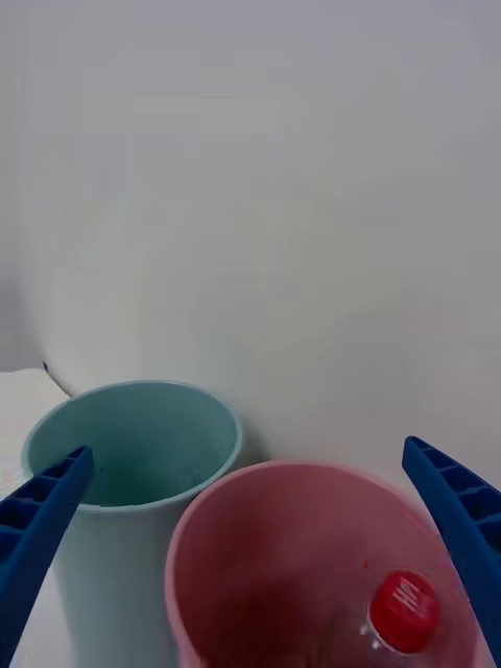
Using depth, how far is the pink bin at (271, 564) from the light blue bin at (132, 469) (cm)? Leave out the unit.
17.2
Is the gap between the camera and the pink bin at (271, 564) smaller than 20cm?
No
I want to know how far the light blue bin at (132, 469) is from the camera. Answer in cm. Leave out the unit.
40.4
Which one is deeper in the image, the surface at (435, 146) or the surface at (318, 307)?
surface at (318, 307)
